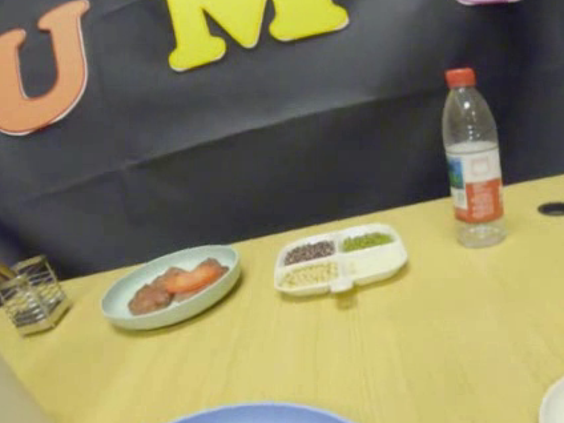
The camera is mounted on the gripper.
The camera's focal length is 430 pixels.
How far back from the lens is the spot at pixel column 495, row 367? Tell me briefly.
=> The spot at pixel column 495, row 367 sits about 26.5 centimeters away.
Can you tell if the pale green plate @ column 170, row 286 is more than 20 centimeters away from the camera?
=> Yes
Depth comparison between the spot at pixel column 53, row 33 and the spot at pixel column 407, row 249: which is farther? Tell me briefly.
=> It would be the spot at pixel column 53, row 33.
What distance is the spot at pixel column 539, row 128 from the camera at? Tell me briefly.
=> Around 76.4 centimeters.
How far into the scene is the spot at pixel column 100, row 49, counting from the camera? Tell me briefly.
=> Roughly 78.8 centimeters from the viewpoint.
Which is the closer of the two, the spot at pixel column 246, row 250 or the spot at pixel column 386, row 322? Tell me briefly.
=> Looks like the spot at pixel column 386, row 322.
